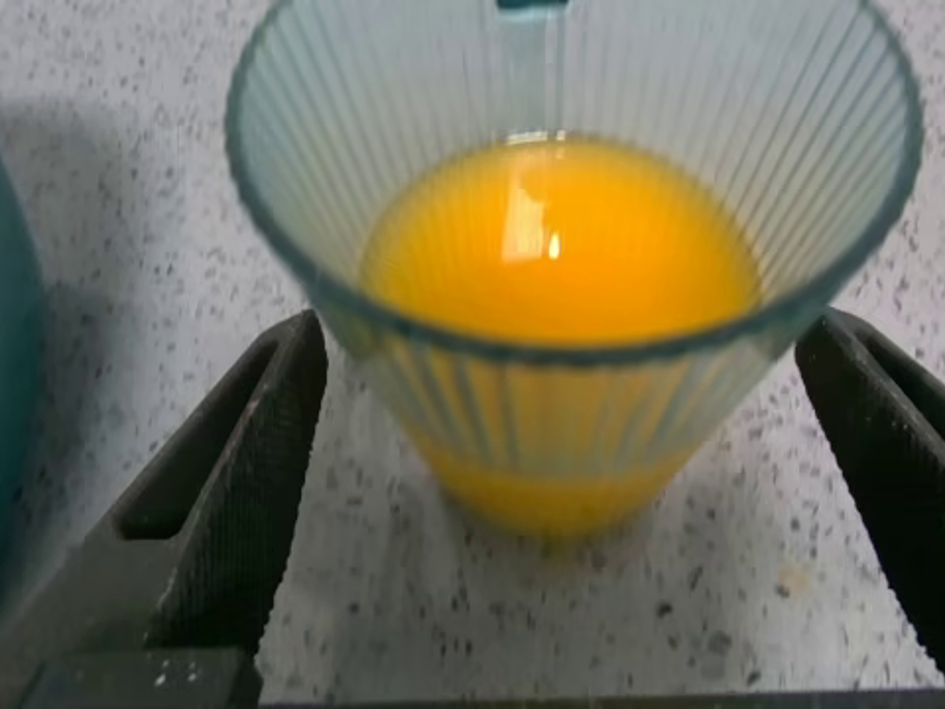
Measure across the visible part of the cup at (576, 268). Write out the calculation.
True size ≈ 5.7 cm
Endpoints: (290, 268), (857, 268)
Size in the image = 857 − 290 = 567 px
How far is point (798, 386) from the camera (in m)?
0.173
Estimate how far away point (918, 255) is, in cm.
19.2
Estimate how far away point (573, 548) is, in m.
0.155
